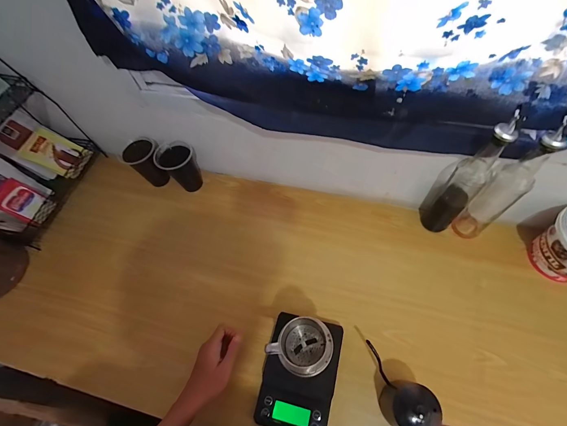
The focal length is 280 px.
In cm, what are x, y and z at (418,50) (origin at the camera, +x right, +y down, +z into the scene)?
(18.2, -21.7, 37.5)

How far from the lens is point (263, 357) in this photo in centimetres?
54.5

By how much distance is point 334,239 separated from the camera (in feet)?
2.11

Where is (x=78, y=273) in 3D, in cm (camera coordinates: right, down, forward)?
(-54.5, 16.4, 77.9)

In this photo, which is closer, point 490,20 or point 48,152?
point 490,20

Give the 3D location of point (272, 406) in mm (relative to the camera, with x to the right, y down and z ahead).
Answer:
(-18, 347, 488)

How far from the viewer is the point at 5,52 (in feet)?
2.17

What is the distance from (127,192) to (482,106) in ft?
2.95

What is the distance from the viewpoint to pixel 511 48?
0.36 meters

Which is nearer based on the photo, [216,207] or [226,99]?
[226,99]

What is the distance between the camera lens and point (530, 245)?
57.6cm

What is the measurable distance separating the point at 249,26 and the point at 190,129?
0.34 meters

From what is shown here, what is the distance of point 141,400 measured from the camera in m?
0.58

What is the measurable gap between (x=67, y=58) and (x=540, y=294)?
47.91 inches

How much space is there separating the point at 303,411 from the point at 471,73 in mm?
609

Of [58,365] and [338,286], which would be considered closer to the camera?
[338,286]

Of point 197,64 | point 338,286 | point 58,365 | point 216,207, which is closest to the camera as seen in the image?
point 197,64

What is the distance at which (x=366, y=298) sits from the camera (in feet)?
1.93

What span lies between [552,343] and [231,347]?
0.61 meters

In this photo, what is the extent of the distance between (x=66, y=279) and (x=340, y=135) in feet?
2.56

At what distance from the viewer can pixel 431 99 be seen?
18.01 inches

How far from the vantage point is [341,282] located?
1.978ft

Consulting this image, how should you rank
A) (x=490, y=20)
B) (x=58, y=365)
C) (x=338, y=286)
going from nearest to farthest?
(x=490, y=20) < (x=338, y=286) < (x=58, y=365)
